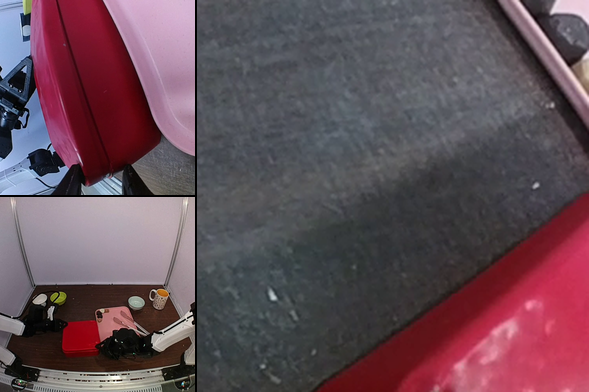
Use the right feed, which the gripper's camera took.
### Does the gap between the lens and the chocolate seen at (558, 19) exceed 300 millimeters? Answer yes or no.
no

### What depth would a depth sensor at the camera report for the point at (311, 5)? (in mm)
198 millimeters

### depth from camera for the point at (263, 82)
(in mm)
177 millimeters

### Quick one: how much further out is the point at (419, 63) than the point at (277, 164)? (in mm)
44 millimeters

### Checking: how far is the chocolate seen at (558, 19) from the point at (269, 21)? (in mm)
143 millimeters

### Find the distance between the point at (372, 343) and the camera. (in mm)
161 millimeters

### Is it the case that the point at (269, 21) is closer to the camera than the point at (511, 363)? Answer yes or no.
no

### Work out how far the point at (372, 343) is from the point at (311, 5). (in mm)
129 millimeters

